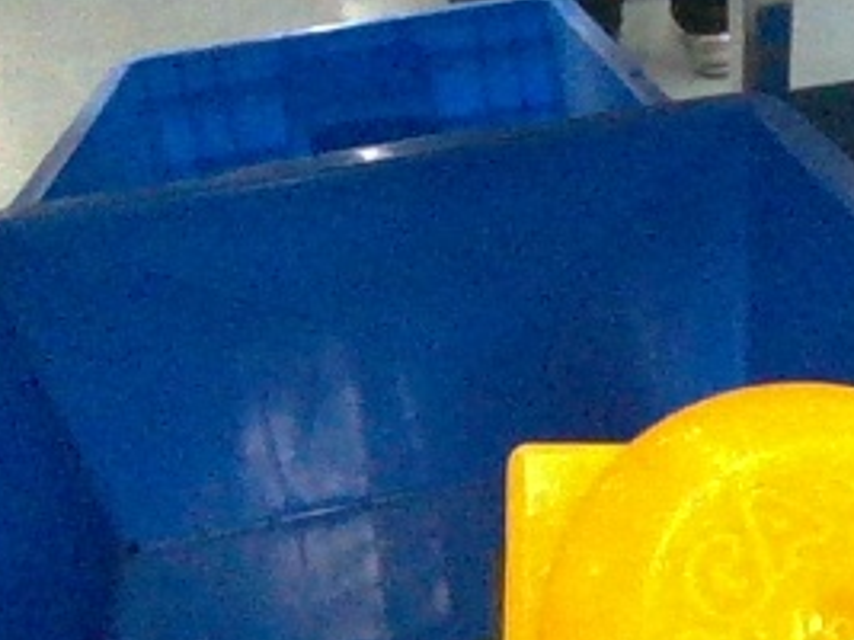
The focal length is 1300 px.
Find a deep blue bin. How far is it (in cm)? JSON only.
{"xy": [187, 116], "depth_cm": 93.4}
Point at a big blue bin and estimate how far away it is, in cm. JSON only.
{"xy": [113, 584], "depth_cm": 58.5}
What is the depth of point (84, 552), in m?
0.555
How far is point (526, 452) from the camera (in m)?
0.090
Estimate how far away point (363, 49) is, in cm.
94.5
